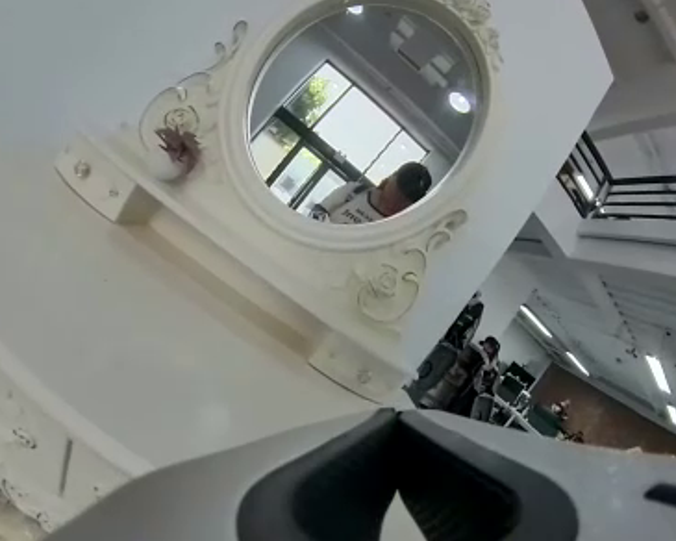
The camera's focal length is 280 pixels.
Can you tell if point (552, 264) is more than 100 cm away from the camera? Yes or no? yes
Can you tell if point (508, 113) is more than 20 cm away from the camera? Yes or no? yes
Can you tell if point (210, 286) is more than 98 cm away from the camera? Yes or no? no
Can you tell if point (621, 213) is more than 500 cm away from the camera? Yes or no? no
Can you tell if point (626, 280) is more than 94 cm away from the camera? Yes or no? yes
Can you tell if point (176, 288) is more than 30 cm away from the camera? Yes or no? yes
